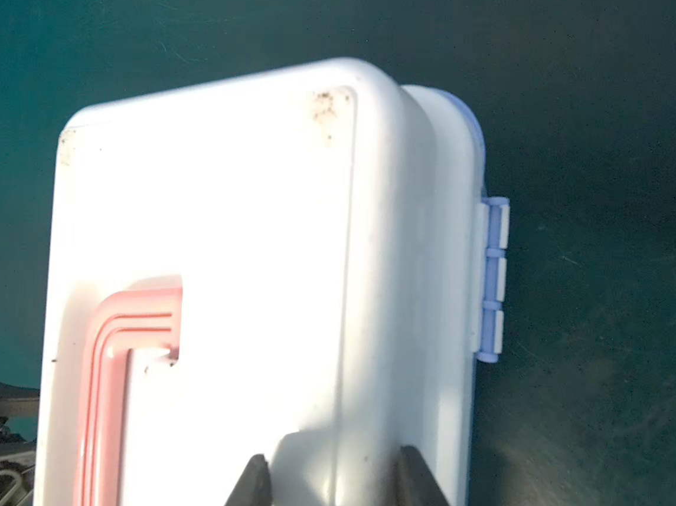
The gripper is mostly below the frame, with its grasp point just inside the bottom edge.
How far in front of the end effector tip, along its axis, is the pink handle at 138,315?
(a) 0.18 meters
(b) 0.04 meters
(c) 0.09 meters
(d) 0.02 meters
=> (b) 0.04 meters
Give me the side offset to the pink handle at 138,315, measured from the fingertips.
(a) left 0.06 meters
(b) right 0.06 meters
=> (a) left 0.06 meters
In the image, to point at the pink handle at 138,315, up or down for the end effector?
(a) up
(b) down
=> (a) up
